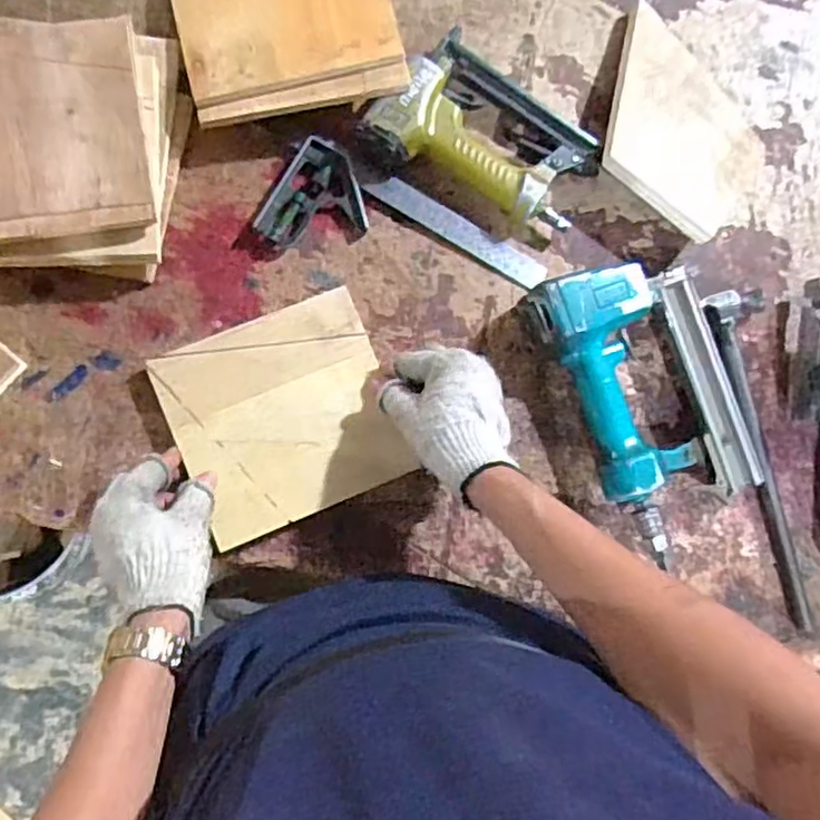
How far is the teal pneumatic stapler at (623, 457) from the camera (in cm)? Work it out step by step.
Opposite edges: (544, 280), (665, 563)
Actual span ≈ 26.2 cm
Span in the image = √((665 - 544)² + (563 - 280)²) = 308 px
Focal length ≈ 710 px
Distance = focal length · actual span / span in the image = 710 · 26.2 / 308 = 60.4 cm
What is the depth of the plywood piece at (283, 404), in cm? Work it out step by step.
Opposite edges: (176, 446), (379, 364)
Actual span ≈ 17.7 cm
Span in the image = √((379 - 176)² + (446 - 364)²) = 219 px
Distance = focal length · actual span / span in the image = 710 · 17.7 / 219 = 57.4 cm
